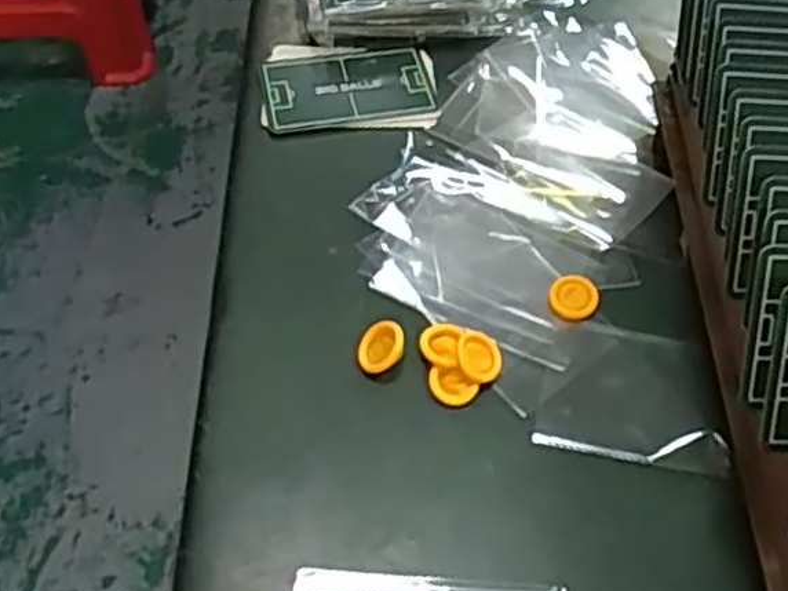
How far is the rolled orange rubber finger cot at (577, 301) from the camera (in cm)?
38.0
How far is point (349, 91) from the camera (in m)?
0.462
